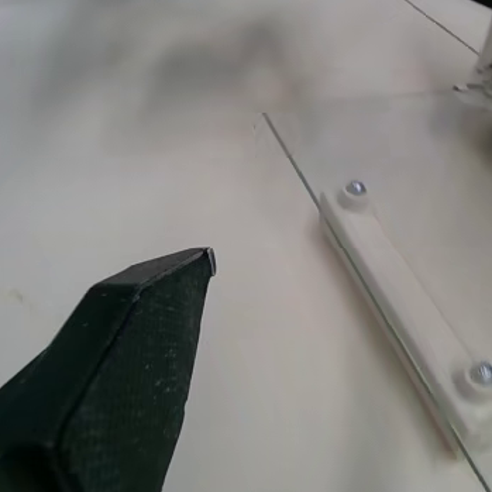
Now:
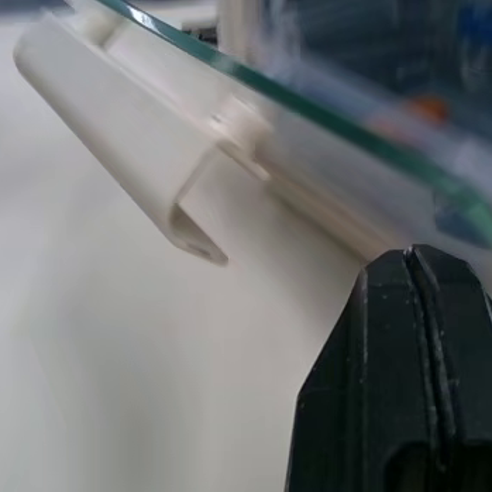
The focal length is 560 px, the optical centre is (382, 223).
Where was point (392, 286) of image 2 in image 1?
on the gripper
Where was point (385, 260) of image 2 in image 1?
on the gripper
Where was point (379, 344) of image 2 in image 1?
on the gripper
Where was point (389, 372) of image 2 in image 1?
on the gripper
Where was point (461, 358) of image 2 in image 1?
on the gripper
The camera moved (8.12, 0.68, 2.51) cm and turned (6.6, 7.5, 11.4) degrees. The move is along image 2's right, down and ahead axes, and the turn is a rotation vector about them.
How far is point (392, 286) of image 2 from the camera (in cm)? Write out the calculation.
In image 1: it moves with the camera, so can't triangulate
Estimated depth ≈ 7.7 cm
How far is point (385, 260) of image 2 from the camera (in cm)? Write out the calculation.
In image 1: it moves with the camera, so can't triangulate
Estimated depth ≈ 8.5 cm
